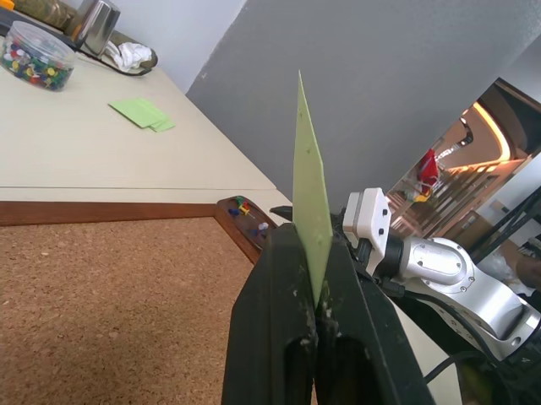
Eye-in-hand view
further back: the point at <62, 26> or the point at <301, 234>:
point at <62, 26>
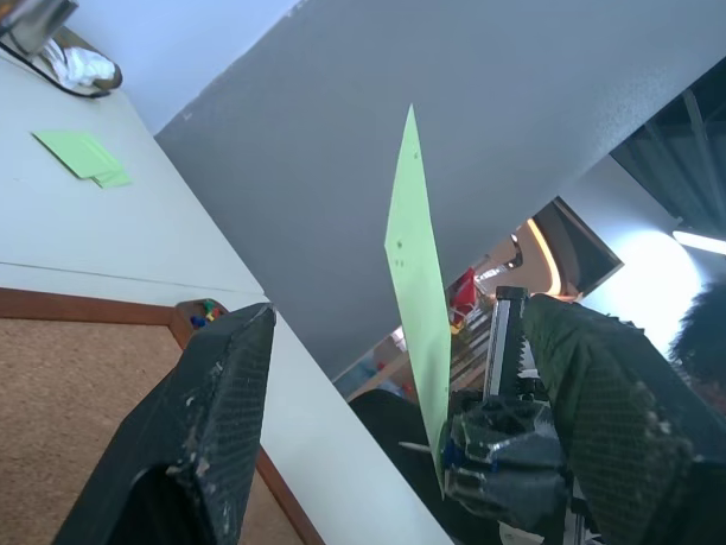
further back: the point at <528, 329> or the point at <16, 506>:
point at <16, 506>
